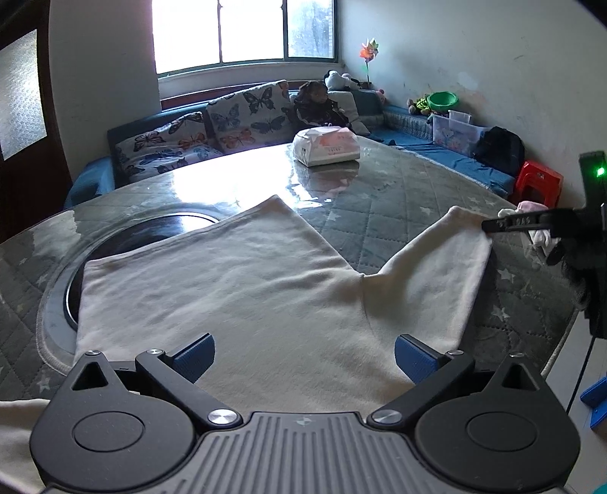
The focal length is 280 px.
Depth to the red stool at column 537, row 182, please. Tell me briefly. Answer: Estimated at 1287 mm.
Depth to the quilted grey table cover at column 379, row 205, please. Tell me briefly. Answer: Estimated at 397 mm.
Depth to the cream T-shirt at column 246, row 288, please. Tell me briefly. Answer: Estimated at 260 mm.
